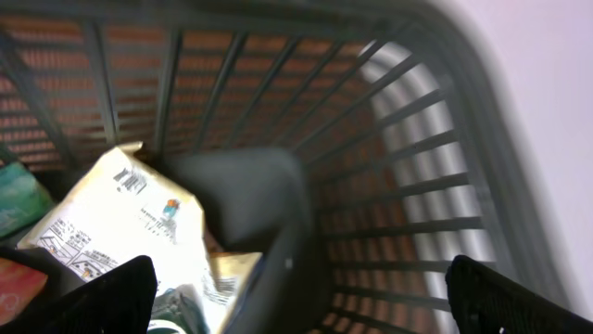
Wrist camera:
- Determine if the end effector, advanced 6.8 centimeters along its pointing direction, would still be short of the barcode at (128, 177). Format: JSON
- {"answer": true}
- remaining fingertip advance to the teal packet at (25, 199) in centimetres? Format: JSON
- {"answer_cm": 13.1}
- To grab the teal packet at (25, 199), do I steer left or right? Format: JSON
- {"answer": "left"}
